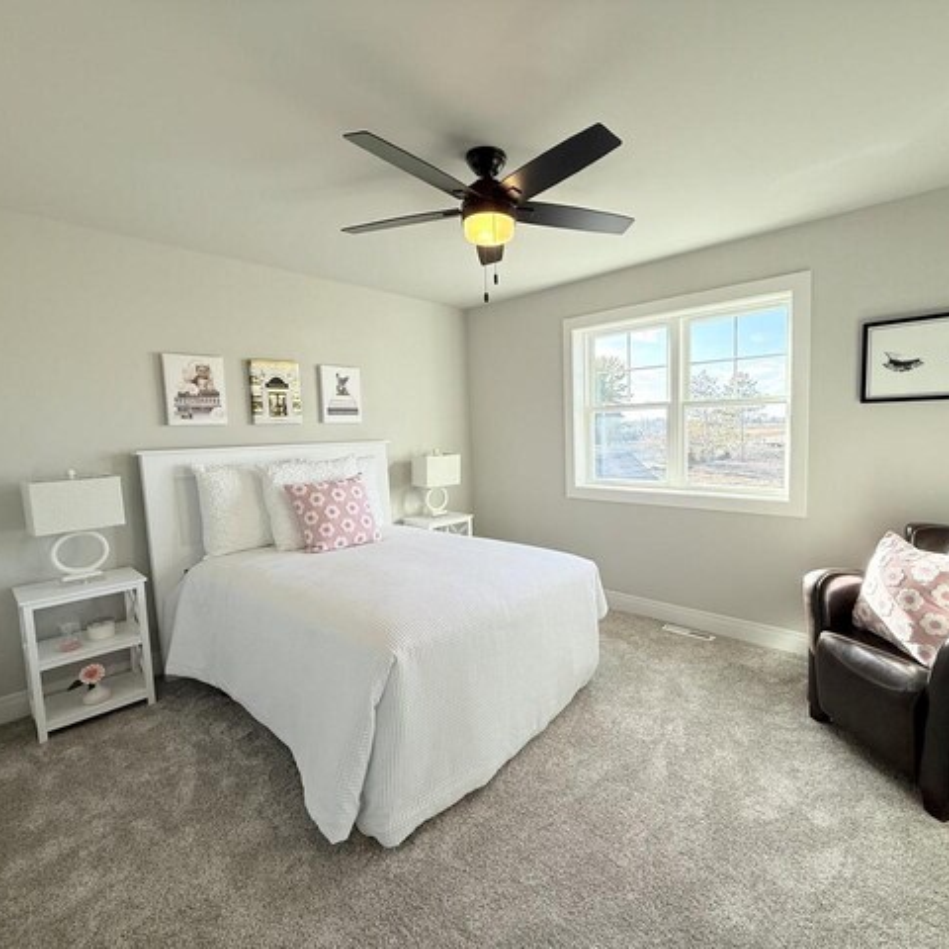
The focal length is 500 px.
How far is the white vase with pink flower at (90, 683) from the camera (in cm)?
245.9
